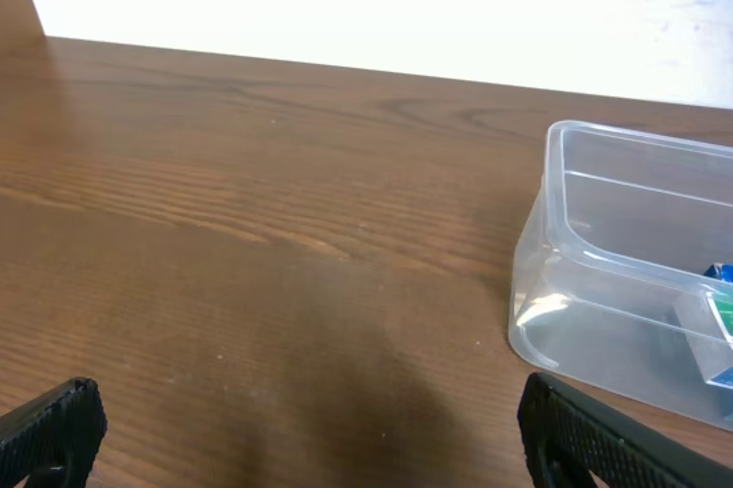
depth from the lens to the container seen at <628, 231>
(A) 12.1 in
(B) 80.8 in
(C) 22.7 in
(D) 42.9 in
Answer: (A) 12.1 in
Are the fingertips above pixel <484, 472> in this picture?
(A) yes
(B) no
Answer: (A) yes
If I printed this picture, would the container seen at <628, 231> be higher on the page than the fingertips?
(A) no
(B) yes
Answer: (B) yes
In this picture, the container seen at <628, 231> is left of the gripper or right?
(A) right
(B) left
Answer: (A) right
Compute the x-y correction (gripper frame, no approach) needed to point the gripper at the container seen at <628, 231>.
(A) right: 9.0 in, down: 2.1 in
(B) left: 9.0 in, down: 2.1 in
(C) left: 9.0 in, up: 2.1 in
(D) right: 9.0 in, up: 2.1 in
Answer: (A) right: 9.0 in, down: 2.1 in
